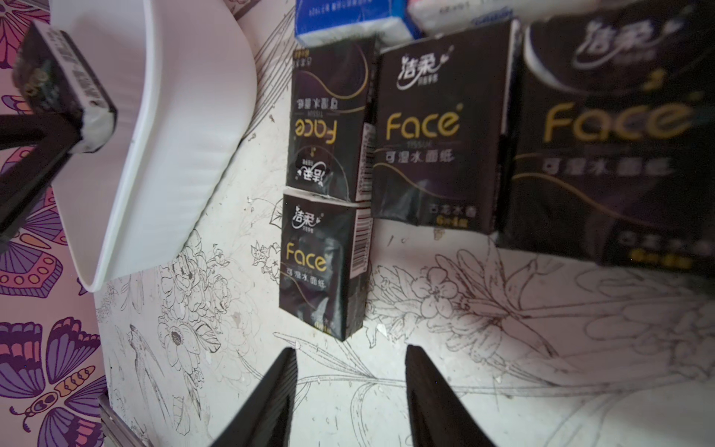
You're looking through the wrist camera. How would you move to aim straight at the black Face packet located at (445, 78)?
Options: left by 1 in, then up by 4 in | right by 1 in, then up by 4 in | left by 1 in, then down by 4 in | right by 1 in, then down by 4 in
right by 1 in, then up by 4 in
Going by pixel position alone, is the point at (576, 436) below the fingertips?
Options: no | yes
yes
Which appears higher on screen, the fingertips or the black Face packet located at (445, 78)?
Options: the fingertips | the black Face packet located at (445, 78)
the black Face packet located at (445, 78)
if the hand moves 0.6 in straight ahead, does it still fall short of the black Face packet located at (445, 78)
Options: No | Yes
Yes
